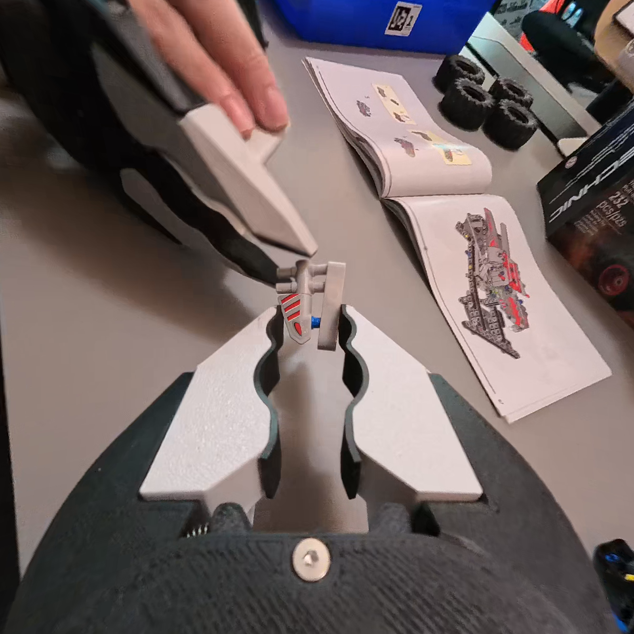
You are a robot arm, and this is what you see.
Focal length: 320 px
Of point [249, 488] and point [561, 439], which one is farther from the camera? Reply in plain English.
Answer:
Comparing how far point [561, 439] and point [249, 488] are from the camera, the farther is point [561, 439].
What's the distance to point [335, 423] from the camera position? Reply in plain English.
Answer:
The estimated depth of point [335, 423] from the camera is 16.8 cm.
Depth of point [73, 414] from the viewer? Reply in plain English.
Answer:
From where the picture was taken, point [73, 414] is about 13.4 cm away.
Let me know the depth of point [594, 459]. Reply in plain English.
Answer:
The distance from the camera to point [594, 459] comes out to 20.8 cm.
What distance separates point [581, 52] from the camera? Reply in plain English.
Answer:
From the viewpoint of this photo, point [581, 52] is 166.3 cm away.
